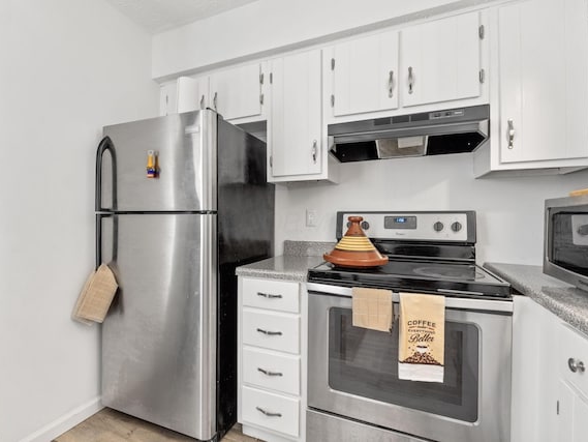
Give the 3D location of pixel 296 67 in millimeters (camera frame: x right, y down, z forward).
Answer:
(13, -923, 1816)

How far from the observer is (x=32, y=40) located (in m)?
1.51

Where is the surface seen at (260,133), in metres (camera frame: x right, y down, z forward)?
(-0.24, -0.65, 2.21)

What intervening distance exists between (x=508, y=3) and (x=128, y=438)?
2.95 meters

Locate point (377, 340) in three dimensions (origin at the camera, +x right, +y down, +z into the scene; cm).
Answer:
(37, 53, 134)

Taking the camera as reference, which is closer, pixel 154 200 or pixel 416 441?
pixel 416 441

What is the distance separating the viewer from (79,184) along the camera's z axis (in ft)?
5.62

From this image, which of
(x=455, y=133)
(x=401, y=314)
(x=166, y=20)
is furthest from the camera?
(x=166, y=20)

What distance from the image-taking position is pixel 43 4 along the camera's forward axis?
5.11 ft

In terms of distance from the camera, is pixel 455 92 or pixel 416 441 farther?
pixel 455 92

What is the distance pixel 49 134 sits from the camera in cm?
157

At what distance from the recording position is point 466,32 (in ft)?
4.89

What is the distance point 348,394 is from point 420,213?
1.06 m

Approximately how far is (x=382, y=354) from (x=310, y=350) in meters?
0.33

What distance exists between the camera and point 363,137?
63.4 inches

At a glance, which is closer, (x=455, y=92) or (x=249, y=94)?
(x=455, y=92)

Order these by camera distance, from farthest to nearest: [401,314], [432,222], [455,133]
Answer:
[432,222], [455,133], [401,314]

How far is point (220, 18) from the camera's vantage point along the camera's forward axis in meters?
2.06

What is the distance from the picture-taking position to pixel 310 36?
182 centimetres

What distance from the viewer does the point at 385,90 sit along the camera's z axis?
1.62 meters

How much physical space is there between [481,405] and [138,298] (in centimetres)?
165

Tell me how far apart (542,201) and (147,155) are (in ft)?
7.00

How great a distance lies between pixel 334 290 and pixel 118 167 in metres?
1.35
